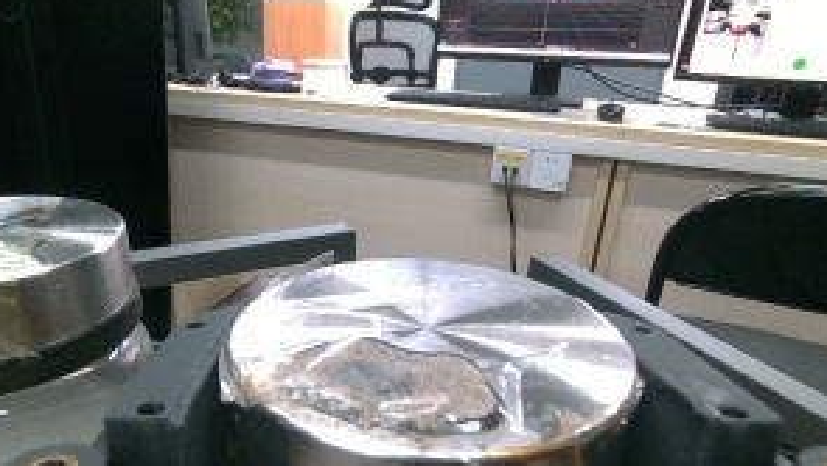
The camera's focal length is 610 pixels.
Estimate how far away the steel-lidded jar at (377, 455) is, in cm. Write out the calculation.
Physical size ≈ 4.8 cm
Edge pixels: (234, 457), (616, 453)
Size in pixels = √((616 - 234)² + (457 - 453)²) = 382 px
Depth = focal length · physical size / size in pixels = 610 · 4.8 / 382 = 7.7 cm
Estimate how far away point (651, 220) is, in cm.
144.8
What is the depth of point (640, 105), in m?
1.661
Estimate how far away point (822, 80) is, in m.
1.446
